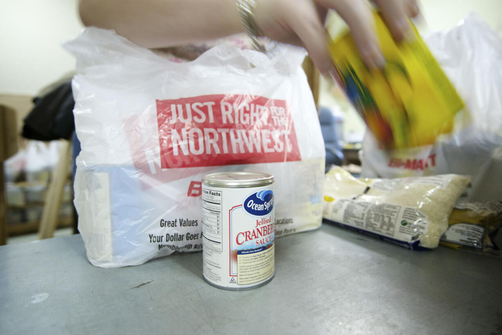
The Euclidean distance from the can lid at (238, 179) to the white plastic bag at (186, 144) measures ten centimetres.
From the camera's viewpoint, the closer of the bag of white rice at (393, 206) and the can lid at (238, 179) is the can lid.
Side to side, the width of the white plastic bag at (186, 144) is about thirty-one centimetres.
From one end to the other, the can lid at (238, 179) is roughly seven centimetres.
